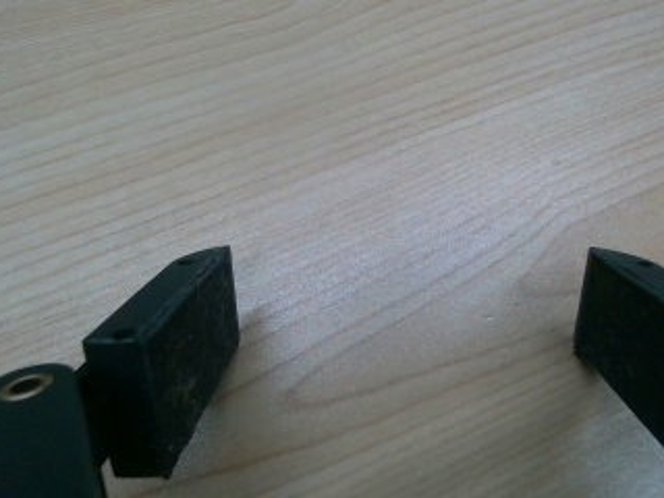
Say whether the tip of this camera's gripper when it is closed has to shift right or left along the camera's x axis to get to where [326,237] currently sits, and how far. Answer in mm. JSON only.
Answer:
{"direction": "left", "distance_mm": 19}

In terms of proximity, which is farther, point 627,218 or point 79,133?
point 79,133

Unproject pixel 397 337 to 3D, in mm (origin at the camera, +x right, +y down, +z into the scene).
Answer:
(15, 20, 102)

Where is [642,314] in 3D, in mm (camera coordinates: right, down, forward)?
(50, 11, 69)

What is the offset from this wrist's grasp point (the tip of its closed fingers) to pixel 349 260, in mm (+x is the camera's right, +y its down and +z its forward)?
(-14, -4, 0)

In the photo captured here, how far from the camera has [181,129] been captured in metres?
0.136

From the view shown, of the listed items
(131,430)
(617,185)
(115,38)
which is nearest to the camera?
(131,430)

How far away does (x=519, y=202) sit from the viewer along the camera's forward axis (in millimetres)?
117

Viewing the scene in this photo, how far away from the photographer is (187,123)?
0.448 feet

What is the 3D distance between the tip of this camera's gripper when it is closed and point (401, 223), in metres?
0.014

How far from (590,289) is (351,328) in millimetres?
51

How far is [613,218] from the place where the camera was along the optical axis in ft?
0.369

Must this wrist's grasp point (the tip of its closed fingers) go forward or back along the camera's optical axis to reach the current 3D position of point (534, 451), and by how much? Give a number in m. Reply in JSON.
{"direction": "back", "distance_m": 0.023}

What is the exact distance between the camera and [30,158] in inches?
5.24

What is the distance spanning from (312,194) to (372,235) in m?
0.021

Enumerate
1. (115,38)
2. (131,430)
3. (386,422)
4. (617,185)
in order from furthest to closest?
(115,38), (617,185), (386,422), (131,430)

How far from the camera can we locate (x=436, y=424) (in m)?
0.093

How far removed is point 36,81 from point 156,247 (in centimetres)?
7.9

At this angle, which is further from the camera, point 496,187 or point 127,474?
point 496,187

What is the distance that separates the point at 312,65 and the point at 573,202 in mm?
91

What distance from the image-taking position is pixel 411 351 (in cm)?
10.0

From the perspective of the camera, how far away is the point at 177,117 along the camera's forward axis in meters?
0.138

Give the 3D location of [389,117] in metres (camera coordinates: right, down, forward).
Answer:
(0.017, -0.040, 0.134)

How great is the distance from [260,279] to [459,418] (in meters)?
0.056

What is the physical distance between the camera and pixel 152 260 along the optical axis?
116mm

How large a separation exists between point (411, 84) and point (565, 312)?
83 millimetres
